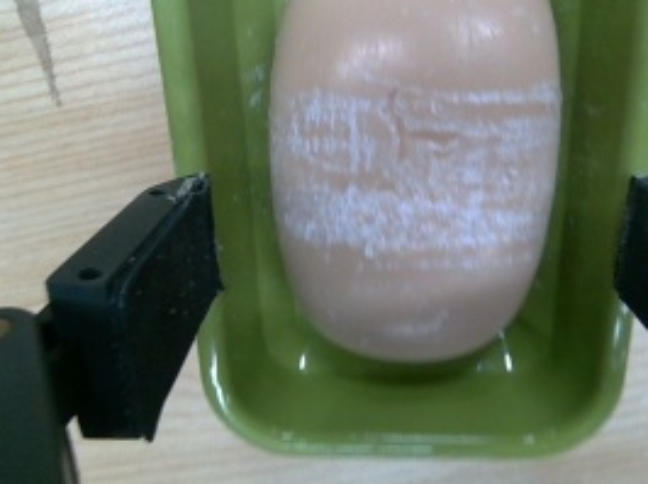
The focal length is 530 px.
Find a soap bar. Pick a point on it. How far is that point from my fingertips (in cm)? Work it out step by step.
Where the fingertips would meet: pixel (408, 232), depth ~ 11.4 cm
Soap bar: pixel (415, 88), depth ~ 8.3 cm
Forward = object depth - fingertip depth = 8.3 - 11.4 = -3.1 cm
Right of the fingertips ~ -0.1 cm
Down from the fingertips ~ -2.4 cm
Distance = sqrt(forward**2 + right**2 + down**2) = sqrt((-3.1)**2 + (-0.1)**2 + (-2.4)**2) = 3.9 cm
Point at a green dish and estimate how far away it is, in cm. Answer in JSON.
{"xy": [515, 400], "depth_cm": 12.7}
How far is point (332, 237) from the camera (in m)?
0.09
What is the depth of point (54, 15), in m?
0.13
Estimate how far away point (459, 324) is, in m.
0.10
